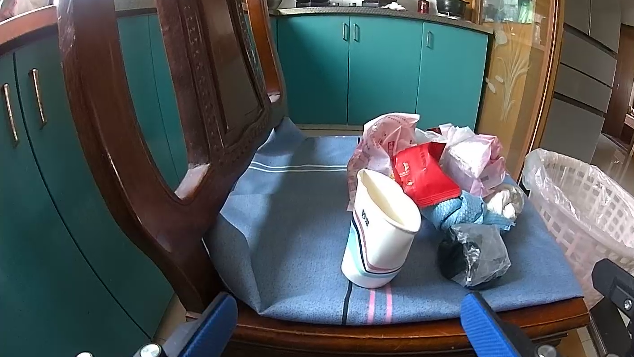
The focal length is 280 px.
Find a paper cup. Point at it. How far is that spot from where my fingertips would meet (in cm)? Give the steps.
Where the fingertips would meet: pixel (347, 290), depth ≈ 13.1 cm
Paper cup: pixel (379, 234), depth ≈ 19.2 cm
Ahead = object depth - fingertip depth = 19.2 - 13.1 = 6.1 cm
Right of the fingertips ≈ 2.2 cm
Down from the fingertips ≈ -2.3 cm
Distance = sqrt(ahead^2 + right^2 + down^2) = sqrt(6.1^2 + 2.2^2 + (-2.3)^2) = 6.9 cm
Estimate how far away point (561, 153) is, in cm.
147.2
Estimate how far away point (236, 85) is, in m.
0.29
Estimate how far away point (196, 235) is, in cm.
20.0
